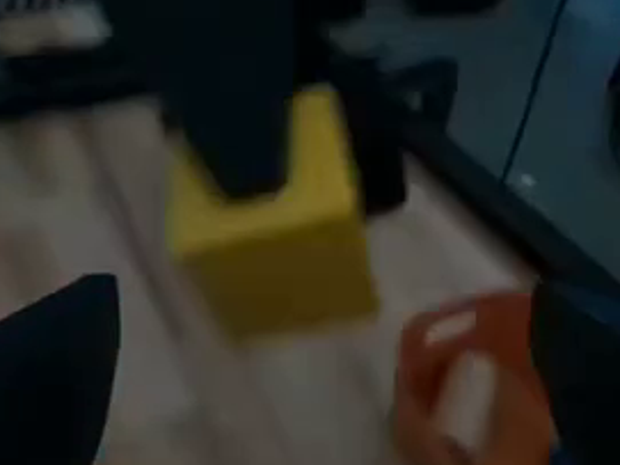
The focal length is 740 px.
How far off is the surface at column 495, row 234 from whoever took this picture?
21.8 inches

What distance separates the cube @ column 268, row 230 from the camera?
4.6 inches

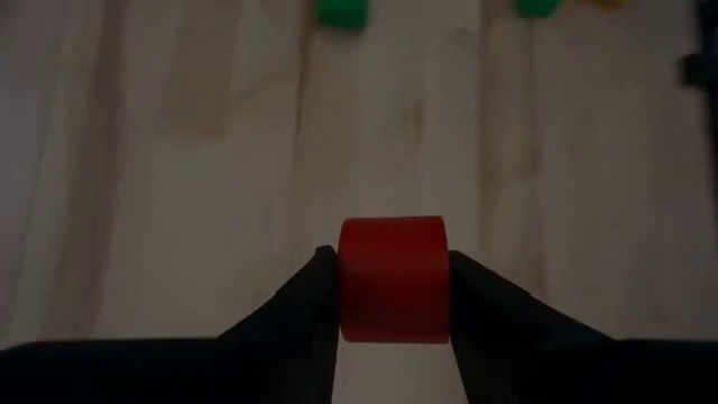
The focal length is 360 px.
How far off is the red block @ column 392, row 278 from whoever took this picture?
3.6 inches

What distance separates the surface at column 250, row 264 from the camera?
9.3 inches

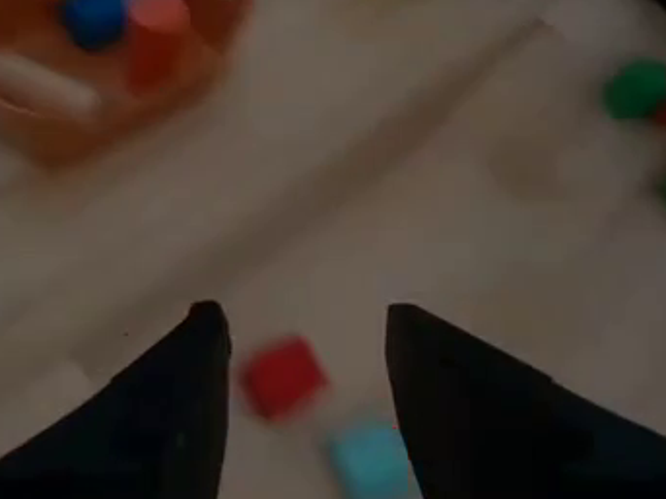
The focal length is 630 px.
How far off is the light blue cube @ column 366, row 461 from whoever took this picture?
11.6 inches

What distance separates the red cube @ column 284, row 377 from the camera?
11.3 inches

